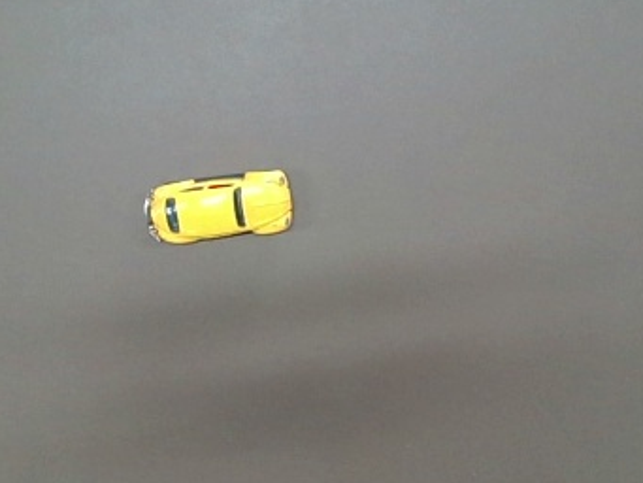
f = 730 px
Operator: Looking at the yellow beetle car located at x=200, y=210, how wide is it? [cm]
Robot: approx. 4.7 cm
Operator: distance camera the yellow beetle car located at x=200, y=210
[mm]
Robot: approx. 535 mm
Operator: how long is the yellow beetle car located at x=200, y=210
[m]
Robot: approx. 0.108 m
